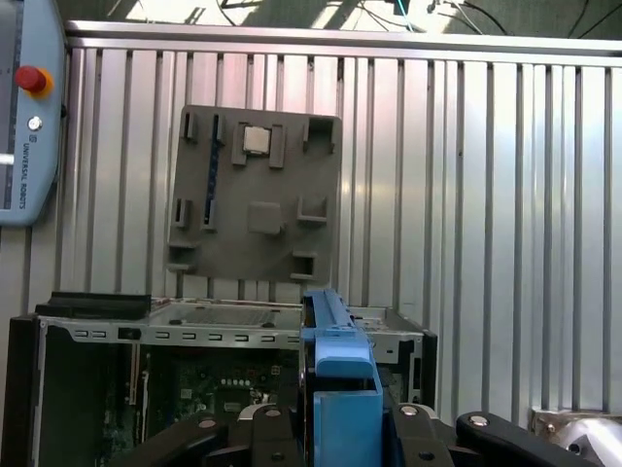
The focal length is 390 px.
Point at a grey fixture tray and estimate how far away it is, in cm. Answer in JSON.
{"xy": [254, 216], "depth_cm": 35.3}
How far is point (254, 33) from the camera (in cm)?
50.7
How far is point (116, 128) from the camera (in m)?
0.502
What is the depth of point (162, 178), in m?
0.500
